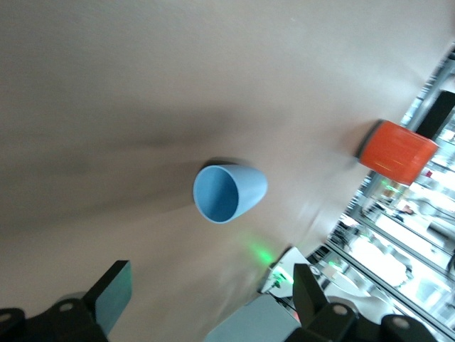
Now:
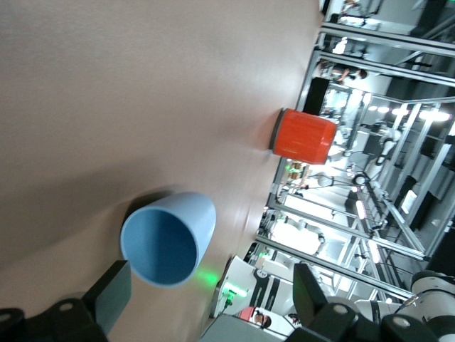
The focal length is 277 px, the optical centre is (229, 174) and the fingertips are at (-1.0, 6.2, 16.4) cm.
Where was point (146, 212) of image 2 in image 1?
[215, 170]
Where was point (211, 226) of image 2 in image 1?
[258, 196]
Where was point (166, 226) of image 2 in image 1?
[227, 188]
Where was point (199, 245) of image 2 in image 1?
[240, 203]
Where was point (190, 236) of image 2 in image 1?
[237, 194]
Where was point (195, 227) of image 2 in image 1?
[243, 191]
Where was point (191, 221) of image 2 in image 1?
[242, 185]
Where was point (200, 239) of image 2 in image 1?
[244, 199]
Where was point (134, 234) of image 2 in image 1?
[203, 184]
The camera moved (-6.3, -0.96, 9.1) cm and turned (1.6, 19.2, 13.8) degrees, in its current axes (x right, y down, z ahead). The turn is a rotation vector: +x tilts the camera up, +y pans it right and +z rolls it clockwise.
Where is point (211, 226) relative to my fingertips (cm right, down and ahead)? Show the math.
In image 1: (258, 196)
Lens distortion: small
Corrected for the turn = (258, 196) rotated by (-1.6, -19.2, -13.8) degrees = (170, 208)
Parallax in x = 170 − 211 = -41 px
Pixels from centre = 170 − 229 = -59 px
Depth = (focal length × move right − pixels from centre × move ahead) / parallax = (277 × (-6.3) − (-59) × 9.1) / (-41) = (-1745.1 − (-536.9)) / (-41) = -1208.2 / (-41) = 29.5 cm
Right of the camera = (x − centre x) × depth / focal length = (211 − 229) × 29.5 / 277 = -1.9 cm
Down from the camera = (y − centre y) × depth / focal length = (226 − 174) × 29.5 / 277 = 5.5 cm
Offset = (right, down, depth) − fingertips = (-1.9, 5.5, 29.5) − (-1.0, 6.2, 16.4) = (-0.9, -0.7, 13.1) cm
If I closed now, would that point be between the fingertips? no
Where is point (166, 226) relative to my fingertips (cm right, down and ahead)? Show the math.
In image 1: (227, 188)
Lens distortion: small
Corrected for the turn = (227, 188) rotated by (-1.6, -19.2, -13.8) degrees = (136, 209)
Parallax in x = 136 − 166 = -30 px
Pixels from centre = 136 − 229 = -93 px
Depth = (focal length × move right − pixels from centre × move ahead) / parallax = (277 × (-6.3) − (-93) × 9.1) / (-30) = (-1745.1 − (-846.3)) / (-30) = -898.8 / (-30) = 30.0 cm
Right of the camera ≈ -6.9 cm
Down from the camera ≈ 5.8 cm
Offset = (right, down, depth) − fingertips = (-6.9, 5.8, 30.0) − (-1.0, 6.2, 16.4) = (-5.9, -0.4, 13.6) cm
If I closed now, would that point be between the fingertips? no
